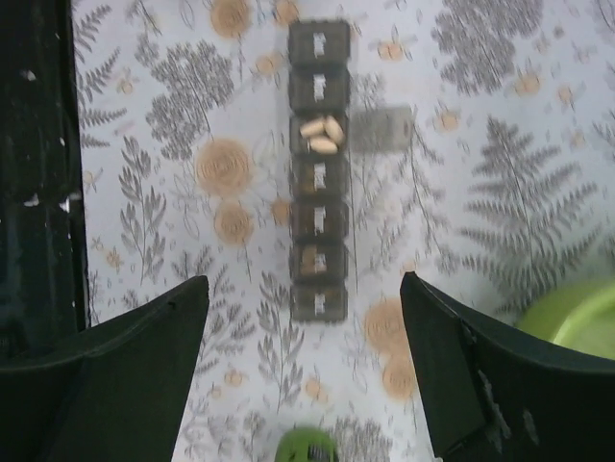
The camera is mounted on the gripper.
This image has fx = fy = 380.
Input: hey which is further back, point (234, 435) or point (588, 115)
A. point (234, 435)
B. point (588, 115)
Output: A. point (234, 435)
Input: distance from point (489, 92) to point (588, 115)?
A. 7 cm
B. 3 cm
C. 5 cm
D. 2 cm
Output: A. 7 cm
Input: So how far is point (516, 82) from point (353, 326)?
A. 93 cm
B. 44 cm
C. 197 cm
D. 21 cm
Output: D. 21 cm
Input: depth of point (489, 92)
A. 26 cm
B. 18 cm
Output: A. 26 cm
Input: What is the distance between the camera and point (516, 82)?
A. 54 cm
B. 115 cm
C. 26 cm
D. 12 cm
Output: C. 26 cm
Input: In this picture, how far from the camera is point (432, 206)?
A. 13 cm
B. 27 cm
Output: B. 27 cm
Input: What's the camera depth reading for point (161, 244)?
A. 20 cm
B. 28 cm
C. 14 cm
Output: B. 28 cm
